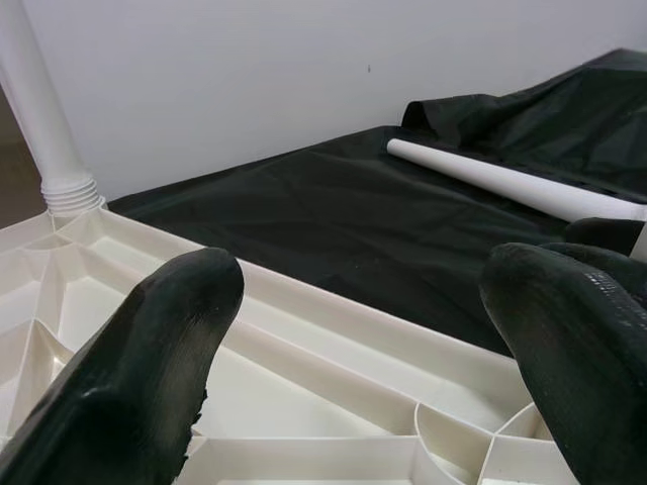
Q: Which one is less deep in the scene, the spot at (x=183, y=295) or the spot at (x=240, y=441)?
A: The spot at (x=183, y=295).
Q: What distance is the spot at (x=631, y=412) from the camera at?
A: ~5.7 cm.
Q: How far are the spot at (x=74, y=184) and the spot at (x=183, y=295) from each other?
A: ~34.1 cm.
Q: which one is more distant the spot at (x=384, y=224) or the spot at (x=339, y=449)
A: The spot at (x=384, y=224).
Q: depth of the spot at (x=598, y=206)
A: ~40.2 cm.
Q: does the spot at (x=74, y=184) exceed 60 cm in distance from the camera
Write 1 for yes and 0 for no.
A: 0
